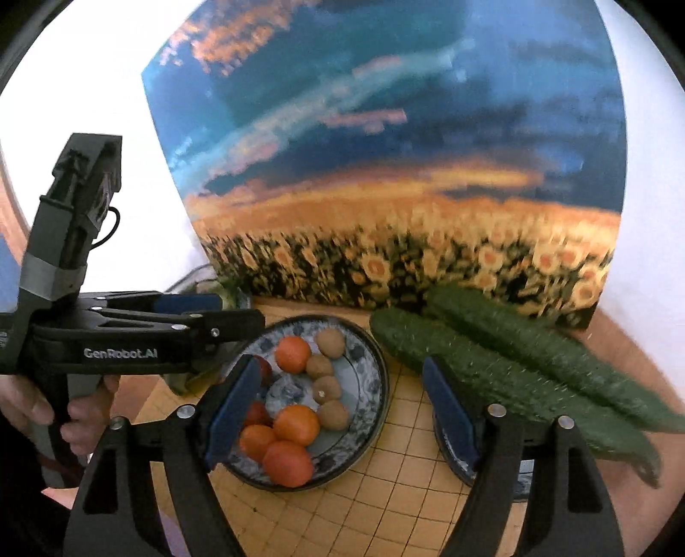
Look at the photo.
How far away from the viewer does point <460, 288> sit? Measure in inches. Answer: 7.8 in, roughly.
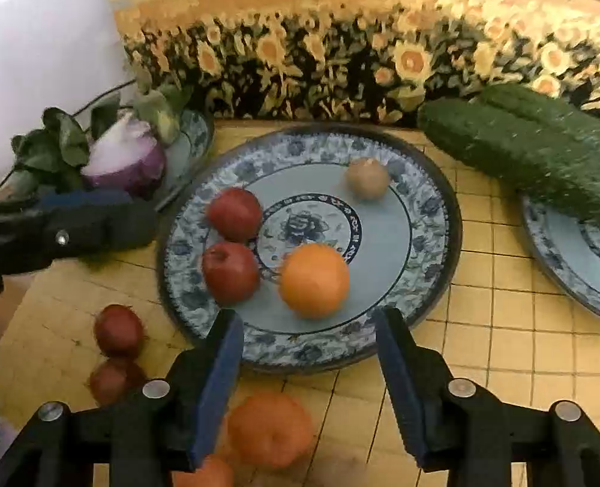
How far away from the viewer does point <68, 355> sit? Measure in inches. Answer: 8.0 in, roughly.
